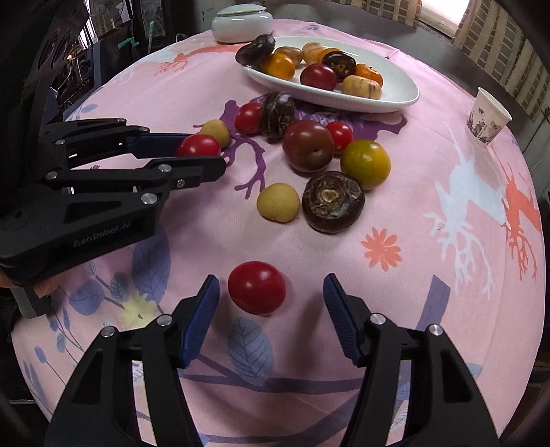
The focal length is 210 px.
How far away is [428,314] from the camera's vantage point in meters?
0.112

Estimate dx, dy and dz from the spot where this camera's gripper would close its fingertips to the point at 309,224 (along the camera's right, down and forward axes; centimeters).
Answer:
(2.4, -3.7, 1.5)

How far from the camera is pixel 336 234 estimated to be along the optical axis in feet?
0.461

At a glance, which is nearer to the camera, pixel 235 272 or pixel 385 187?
pixel 235 272

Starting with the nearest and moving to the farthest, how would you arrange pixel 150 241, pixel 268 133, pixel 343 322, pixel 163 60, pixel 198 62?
pixel 343 322 < pixel 150 241 < pixel 268 133 < pixel 198 62 < pixel 163 60

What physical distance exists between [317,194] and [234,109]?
0.460ft

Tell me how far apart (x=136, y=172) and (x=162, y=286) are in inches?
3.17

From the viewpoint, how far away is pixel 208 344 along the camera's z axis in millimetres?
111

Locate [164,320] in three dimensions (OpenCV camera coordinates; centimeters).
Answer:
(-4.4, 3.9, 7.1)

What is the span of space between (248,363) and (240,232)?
0.281 feet

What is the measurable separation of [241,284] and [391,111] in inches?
8.88

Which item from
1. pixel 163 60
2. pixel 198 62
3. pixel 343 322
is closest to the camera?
pixel 343 322

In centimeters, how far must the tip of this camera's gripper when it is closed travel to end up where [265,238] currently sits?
3.0

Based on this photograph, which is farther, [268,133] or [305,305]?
[268,133]

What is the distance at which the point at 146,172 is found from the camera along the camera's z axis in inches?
3.37

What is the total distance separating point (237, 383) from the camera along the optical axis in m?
0.100

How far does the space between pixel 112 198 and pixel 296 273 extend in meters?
0.109

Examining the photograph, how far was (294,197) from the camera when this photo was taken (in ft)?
0.439

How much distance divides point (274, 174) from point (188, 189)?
6.9 centimetres

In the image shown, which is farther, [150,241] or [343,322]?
[150,241]

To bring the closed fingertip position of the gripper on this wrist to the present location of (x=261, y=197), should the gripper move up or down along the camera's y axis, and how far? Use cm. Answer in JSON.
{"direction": "up", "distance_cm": 5.4}

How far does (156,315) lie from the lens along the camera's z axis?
11.6cm

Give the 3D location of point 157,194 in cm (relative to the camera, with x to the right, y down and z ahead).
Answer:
(-5.2, -1.3, 8.5)

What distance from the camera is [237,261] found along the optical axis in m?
0.134

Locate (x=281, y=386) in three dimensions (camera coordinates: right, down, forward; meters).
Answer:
(0.005, 0.097, 0.099)

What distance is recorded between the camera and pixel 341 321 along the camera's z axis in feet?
0.277

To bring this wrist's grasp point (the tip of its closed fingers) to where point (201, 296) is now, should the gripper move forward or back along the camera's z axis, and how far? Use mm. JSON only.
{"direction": "back", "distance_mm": 38}
